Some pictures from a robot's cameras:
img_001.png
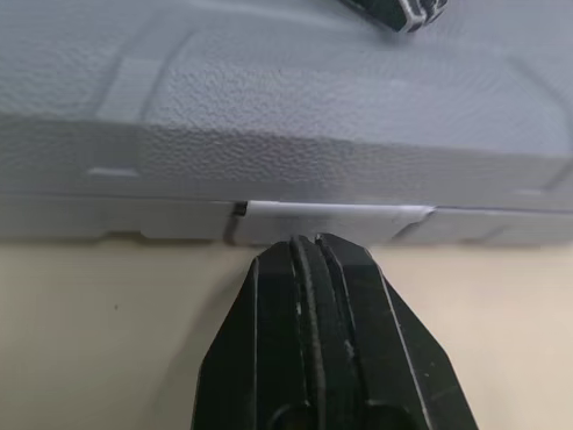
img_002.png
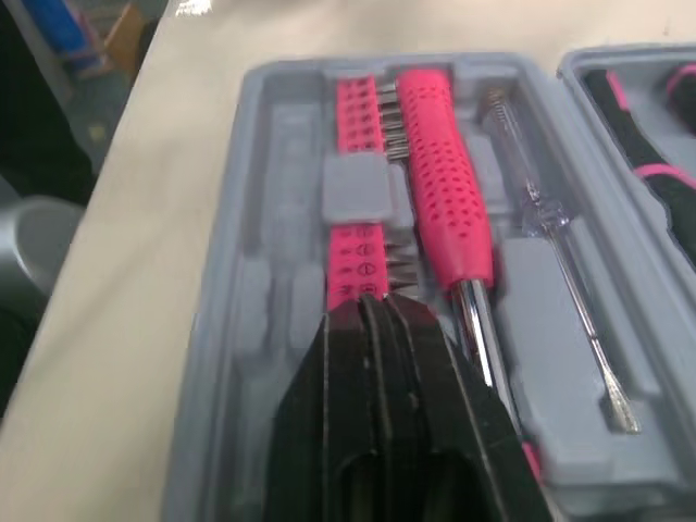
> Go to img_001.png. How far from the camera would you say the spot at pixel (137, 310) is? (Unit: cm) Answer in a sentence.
It's about 9.8 cm away.
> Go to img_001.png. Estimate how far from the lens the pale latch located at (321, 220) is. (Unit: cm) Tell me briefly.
Around 9.6 cm.
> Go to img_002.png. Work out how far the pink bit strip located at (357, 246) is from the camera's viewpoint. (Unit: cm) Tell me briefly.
Close to 12.1 cm.
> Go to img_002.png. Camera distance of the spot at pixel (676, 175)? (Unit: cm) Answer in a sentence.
It's about 13.8 cm away.
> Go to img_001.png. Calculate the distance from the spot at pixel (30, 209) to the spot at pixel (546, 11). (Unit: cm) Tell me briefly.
About 13.3 cm apart.
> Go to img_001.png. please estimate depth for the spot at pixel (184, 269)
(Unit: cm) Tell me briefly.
10.5 cm or so.
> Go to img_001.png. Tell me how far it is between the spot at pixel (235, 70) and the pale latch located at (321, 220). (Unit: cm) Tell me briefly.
Straight line: 3.6 cm.
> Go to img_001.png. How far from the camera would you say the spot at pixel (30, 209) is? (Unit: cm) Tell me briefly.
Around 8.1 cm.
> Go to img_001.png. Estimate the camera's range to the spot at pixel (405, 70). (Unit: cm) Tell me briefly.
About 8.9 cm.
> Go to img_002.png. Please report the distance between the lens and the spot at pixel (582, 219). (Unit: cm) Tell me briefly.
Somewhere near 13.3 cm.
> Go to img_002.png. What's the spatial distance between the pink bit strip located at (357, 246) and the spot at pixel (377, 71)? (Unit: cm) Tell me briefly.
Straight line: 9.5 cm.
